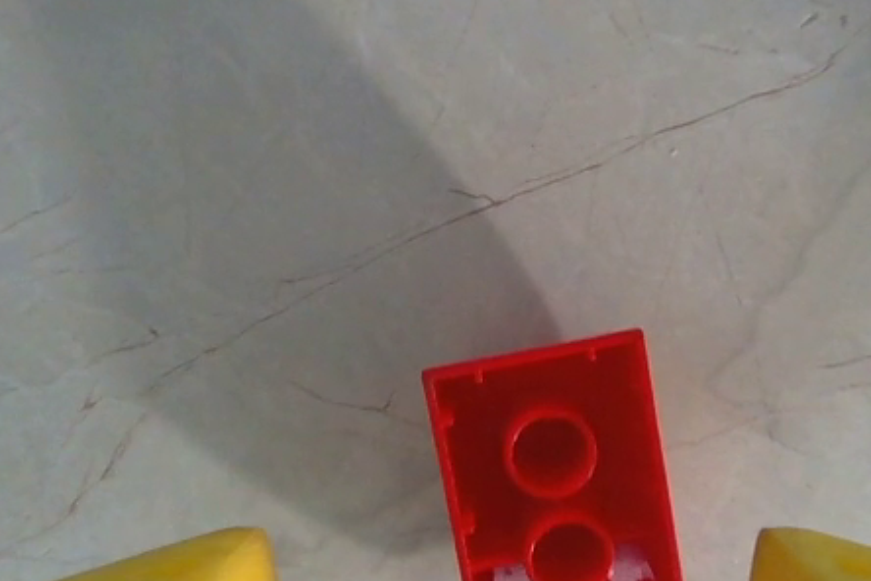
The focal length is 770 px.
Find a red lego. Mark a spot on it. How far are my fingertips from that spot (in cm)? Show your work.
Where the fingertips would meet: pixel (513, 570), depth ≈ 9.3 cm
Red lego: pixel (546, 432), depth ≈ 11.2 cm
Forward = object depth − fingertip depth = 11.2 − 9.3 = 1.9 cm
Right of the fingertips ≈ 0.5 cm
Down from the fingertips ≈ -1.3 cm
Total distance = √(forward² + right² + down²) = √(1.9² + 0.5² + (-1.3)²) = 2.4 cm
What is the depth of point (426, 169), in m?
0.127
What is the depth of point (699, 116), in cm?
12.7
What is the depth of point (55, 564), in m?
0.132
